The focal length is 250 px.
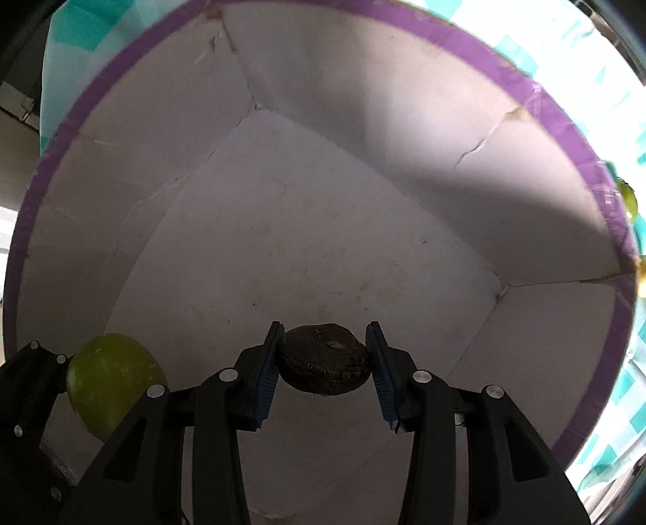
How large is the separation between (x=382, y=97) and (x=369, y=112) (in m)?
0.016

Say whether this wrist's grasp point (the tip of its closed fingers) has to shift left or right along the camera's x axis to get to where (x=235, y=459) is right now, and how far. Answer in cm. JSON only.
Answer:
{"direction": "left", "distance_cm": 2.4}

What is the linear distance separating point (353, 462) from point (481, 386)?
0.111 m

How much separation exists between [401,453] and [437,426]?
0.396 ft

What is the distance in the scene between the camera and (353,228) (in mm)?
161

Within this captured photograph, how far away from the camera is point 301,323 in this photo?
15.9 centimetres

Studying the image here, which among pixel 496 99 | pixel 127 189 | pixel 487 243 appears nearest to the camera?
pixel 496 99

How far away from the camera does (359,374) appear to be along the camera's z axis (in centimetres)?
9.4

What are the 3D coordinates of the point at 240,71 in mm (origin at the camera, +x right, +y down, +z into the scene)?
(-55, -129, 118)

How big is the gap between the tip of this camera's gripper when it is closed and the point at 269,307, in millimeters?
50

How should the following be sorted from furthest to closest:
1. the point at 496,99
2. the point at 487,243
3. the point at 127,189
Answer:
the point at 487,243 → the point at 127,189 → the point at 496,99

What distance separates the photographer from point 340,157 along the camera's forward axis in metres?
0.164

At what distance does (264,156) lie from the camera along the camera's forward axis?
0.545 feet

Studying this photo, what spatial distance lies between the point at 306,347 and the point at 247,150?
14.7 cm

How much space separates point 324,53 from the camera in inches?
3.51

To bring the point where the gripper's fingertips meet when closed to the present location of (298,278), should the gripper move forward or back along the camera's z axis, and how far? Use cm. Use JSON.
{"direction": "forward", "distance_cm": 3.1}

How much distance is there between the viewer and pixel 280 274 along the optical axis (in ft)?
0.528

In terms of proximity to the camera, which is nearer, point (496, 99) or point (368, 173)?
point (496, 99)

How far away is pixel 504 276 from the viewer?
0.486 ft

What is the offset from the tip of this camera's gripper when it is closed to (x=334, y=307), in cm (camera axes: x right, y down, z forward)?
(0.5, -1.2, 3.0)

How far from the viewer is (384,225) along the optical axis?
6.33 inches

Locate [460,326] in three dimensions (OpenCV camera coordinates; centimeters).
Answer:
(9.6, 4.1, 15.5)

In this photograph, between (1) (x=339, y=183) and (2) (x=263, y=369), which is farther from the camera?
(1) (x=339, y=183)

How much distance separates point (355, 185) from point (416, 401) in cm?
13.7

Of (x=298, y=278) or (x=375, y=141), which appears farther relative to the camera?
(x=298, y=278)

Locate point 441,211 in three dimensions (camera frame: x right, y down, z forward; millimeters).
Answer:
(79, -39, 152)

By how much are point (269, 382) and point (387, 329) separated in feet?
0.304
